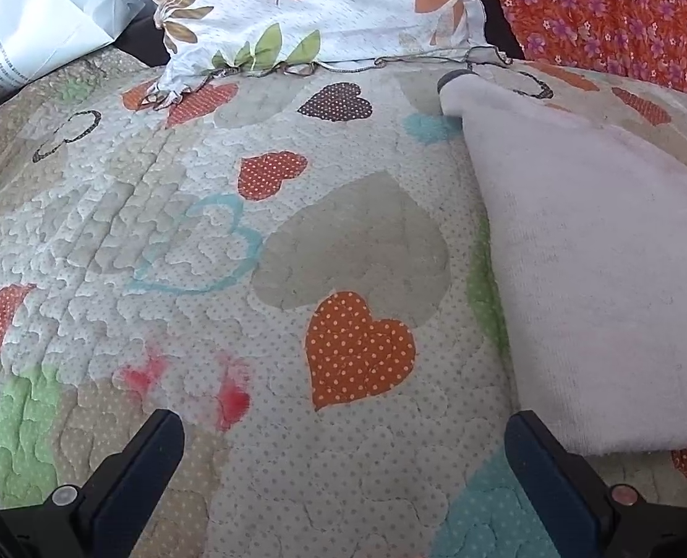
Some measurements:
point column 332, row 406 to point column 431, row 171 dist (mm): 183
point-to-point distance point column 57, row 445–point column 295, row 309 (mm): 152
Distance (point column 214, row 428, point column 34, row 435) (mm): 116
